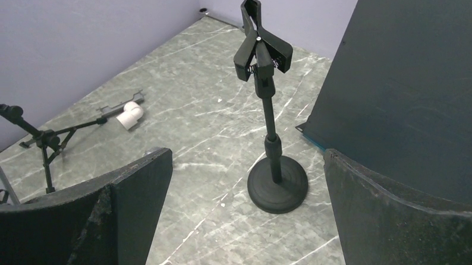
The gap between the jaw tips and the stand located at x=277, y=183 is about 32 centimeters.
